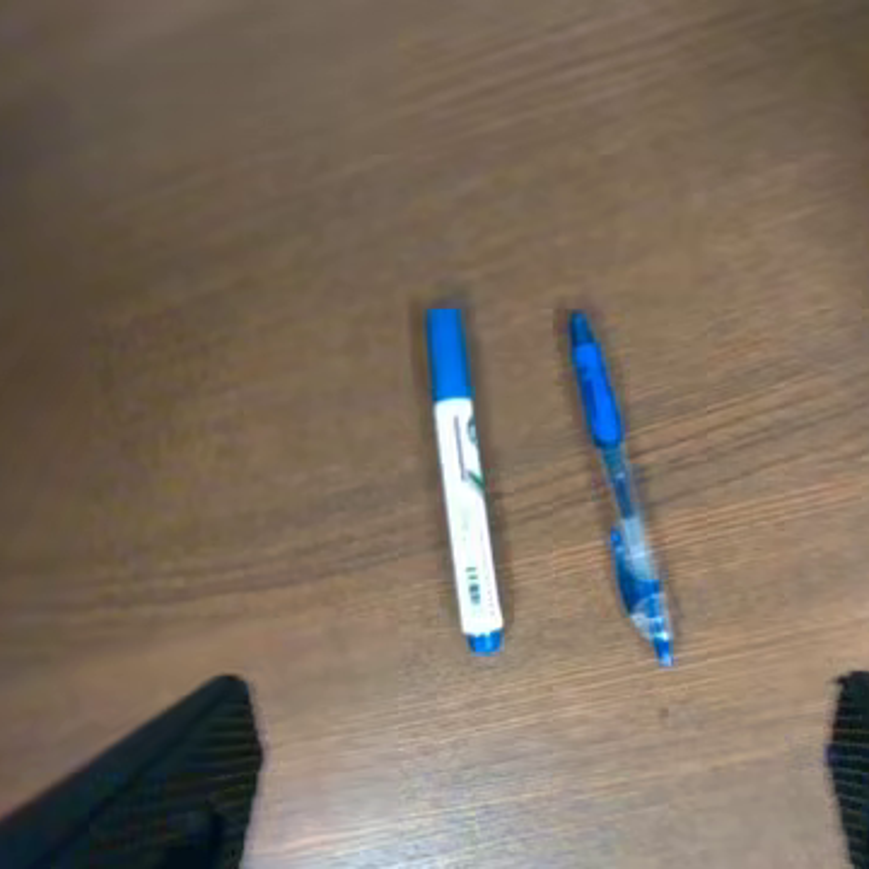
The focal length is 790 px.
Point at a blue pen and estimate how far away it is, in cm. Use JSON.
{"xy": [640, 590], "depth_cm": 30.6}
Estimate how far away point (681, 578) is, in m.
0.310
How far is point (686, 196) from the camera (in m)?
0.318
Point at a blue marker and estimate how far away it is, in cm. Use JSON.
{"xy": [464, 486], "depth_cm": 31.3}
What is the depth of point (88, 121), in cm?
37.6
